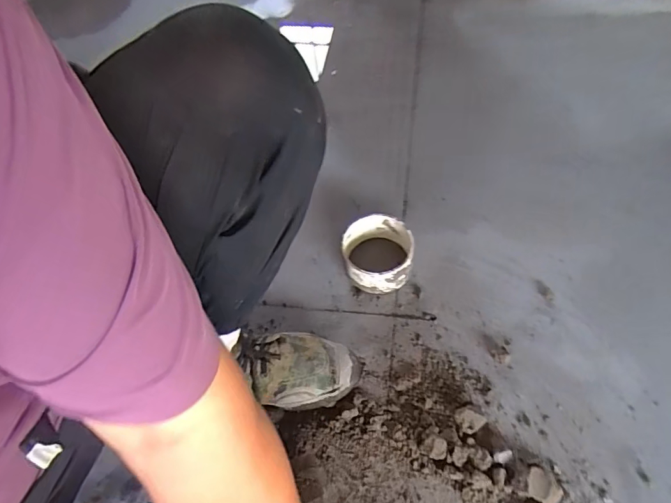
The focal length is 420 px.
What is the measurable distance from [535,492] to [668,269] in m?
0.423

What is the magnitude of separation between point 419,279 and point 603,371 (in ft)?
0.977

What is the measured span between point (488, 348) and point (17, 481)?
52.5 cm

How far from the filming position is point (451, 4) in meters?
1.068

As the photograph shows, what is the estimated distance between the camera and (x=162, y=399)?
23.7 centimetres

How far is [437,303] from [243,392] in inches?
17.06

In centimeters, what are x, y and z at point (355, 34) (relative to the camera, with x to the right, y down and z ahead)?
(5.3, -54.4, 105.5)

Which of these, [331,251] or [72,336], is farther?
[331,251]

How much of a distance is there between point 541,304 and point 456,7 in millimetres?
822

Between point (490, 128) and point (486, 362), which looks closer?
point (486, 362)

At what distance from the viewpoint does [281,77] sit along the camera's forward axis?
0.992ft

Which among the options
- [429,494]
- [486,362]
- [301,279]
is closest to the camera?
[429,494]

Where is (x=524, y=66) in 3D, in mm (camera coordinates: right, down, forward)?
(410, -402, 875)

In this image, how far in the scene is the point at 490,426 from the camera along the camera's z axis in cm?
55.3

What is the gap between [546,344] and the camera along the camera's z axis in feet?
1.964

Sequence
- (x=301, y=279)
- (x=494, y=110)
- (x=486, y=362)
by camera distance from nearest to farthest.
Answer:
(x=486, y=362) → (x=301, y=279) → (x=494, y=110)

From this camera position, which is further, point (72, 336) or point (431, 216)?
point (431, 216)

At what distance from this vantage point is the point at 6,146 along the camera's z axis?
175 millimetres

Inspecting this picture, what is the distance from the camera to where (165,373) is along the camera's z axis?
9.09 inches

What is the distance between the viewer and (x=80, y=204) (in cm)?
20.4

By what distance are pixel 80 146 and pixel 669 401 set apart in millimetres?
714

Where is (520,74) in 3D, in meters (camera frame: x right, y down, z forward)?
(0.412, -0.393, 0.899)

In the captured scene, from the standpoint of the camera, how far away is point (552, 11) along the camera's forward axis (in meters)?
0.954
